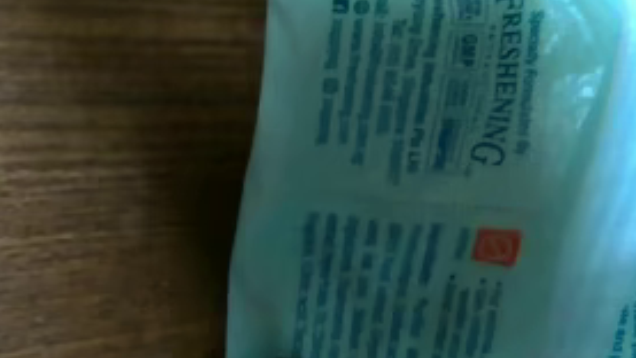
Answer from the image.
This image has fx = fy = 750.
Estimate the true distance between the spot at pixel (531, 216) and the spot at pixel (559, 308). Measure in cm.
1.4 cm
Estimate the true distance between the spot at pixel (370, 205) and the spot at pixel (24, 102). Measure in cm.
4.3 cm
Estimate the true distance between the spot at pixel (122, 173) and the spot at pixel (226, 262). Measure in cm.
2.1 cm
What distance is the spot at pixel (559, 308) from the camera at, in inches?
3.9 in
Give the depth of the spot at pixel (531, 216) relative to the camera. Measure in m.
0.093 m
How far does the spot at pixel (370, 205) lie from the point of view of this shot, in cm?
9.1 cm
